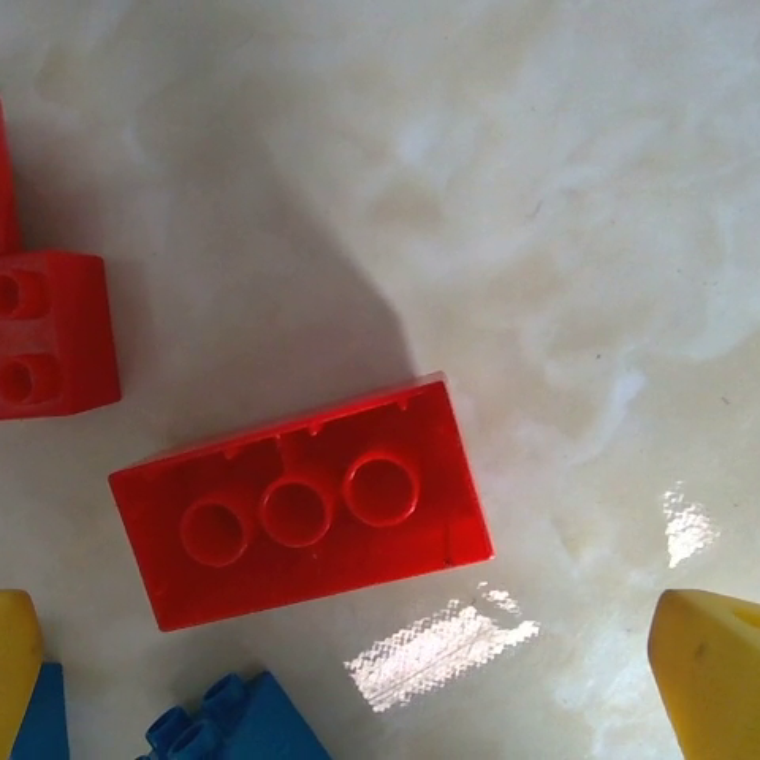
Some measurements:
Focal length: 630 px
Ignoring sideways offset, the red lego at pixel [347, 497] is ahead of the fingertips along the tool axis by 2.2 centimetres.
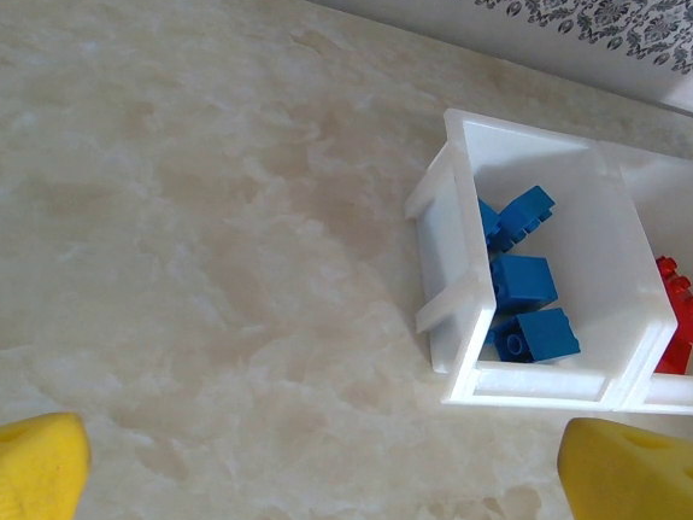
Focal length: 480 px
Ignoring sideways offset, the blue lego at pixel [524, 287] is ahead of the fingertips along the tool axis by 21.0 centimetres.
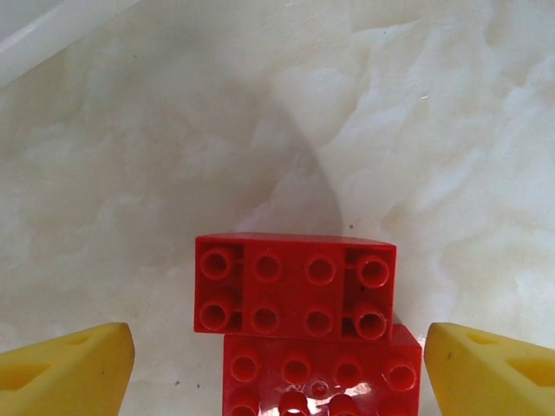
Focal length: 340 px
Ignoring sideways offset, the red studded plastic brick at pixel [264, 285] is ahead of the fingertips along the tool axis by 1.7 centimetres.
